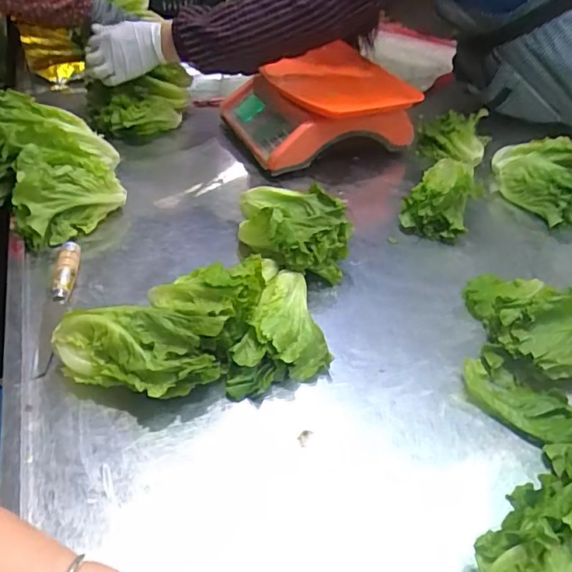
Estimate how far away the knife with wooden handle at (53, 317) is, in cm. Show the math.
Endpoints: (71, 241), (41, 377)
True size ≈ 16.5 cm
Size in pixels = √((71 - 41)² + (377 - 241)²) = 139 px
Focal length ≈ 530 px
Depth = focal length × true size / size in pixels = 530 × 16.5 / 139 = 62.9 cm
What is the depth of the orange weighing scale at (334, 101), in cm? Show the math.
Endpoints: (231, 129), (419, 90)
True size ≈ 35.4 cm
Size in pixels = √((419 - 231)² + (129 - 90)²) = 192 px
Depth = focal length × true size / size in pixels = 530 × 35.4 / 192 = 97.7 cm
